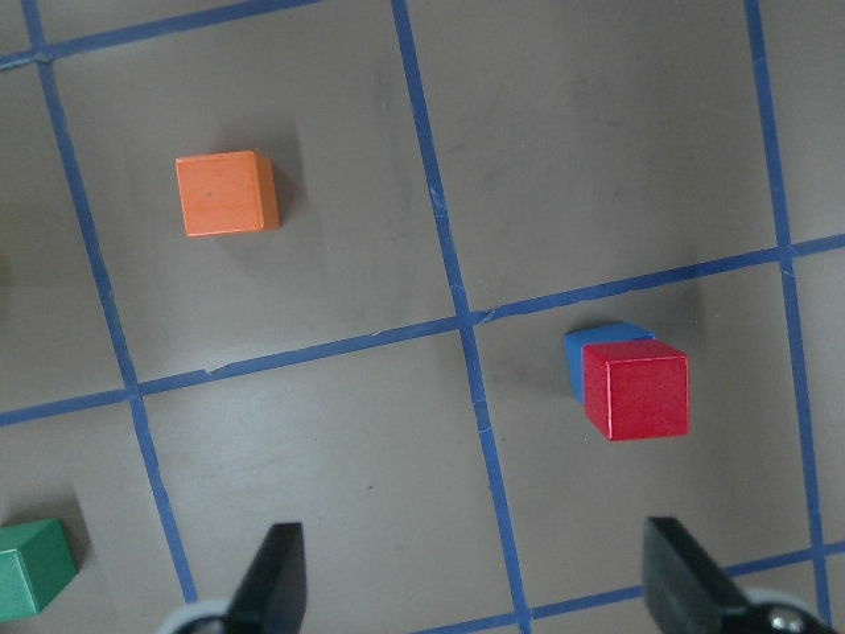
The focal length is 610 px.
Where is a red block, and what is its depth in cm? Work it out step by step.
Position in the image: (635, 379)
Opposite edges: (585, 392), (687, 387)
Size in pixels = √((687 - 585)² + (392 - 387)²) = 102 px
Actual size ≈ 5.9 cm
Depth = focal length · actual size / size in pixels = 610 · 5.9 / 102 = 35.3 cm
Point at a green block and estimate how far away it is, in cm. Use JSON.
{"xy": [36, 564], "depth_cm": 42.1}
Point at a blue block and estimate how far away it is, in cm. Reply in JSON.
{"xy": [623, 330], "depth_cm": 41.8}
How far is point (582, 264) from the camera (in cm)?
43.8
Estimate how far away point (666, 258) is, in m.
0.439
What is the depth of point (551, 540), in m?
0.469
